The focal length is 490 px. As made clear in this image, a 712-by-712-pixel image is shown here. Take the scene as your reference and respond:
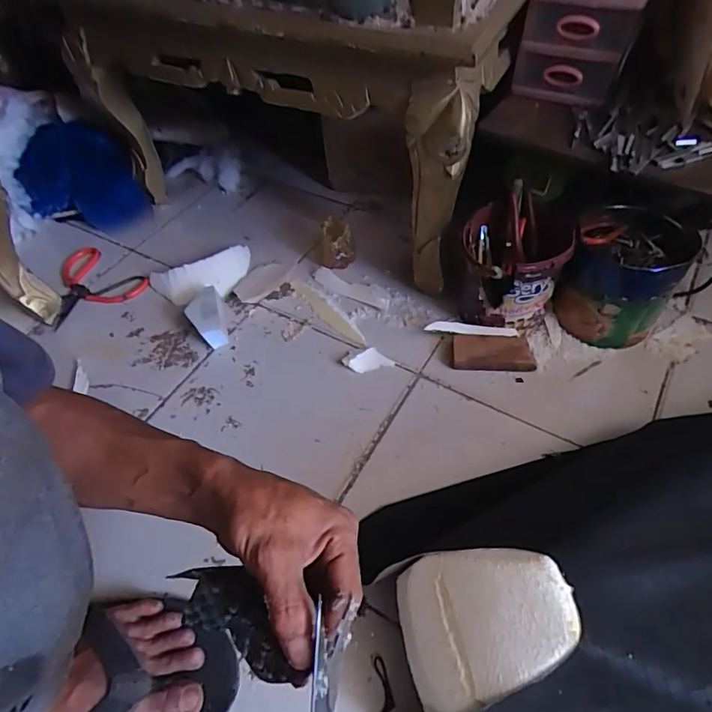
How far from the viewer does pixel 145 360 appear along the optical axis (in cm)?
73.5

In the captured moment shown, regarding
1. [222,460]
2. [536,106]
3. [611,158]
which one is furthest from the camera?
[536,106]

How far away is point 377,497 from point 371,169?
54.2 cm

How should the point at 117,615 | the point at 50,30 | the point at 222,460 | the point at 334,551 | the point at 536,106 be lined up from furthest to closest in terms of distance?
the point at 50,30, the point at 536,106, the point at 117,615, the point at 222,460, the point at 334,551

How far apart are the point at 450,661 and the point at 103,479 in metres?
0.31

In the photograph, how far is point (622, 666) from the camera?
36.3 cm

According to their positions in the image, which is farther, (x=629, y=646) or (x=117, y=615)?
(x=117, y=615)

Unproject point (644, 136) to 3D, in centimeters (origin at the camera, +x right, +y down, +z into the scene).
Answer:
(35.1, -26.7, 59.8)

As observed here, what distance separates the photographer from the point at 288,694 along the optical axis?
482 millimetres

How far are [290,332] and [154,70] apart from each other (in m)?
0.40

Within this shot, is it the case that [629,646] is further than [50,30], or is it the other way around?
[50,30]

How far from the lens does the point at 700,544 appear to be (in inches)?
16.49

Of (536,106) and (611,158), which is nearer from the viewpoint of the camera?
(611,158)

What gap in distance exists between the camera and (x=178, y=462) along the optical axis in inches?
13.82

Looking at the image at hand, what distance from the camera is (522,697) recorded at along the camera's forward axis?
36.8cm

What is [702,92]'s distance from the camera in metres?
0.56

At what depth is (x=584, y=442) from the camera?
24.51 inches

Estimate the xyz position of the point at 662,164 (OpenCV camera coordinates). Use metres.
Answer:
(0.360, -0.225, 0.578)

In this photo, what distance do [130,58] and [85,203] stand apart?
12.52 inches

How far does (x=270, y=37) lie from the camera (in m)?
0.55

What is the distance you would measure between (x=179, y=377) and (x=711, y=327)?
779 mm

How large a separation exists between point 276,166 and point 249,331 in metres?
0.39

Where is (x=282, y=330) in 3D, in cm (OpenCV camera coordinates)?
(-11.2, -4.0, 75.4)
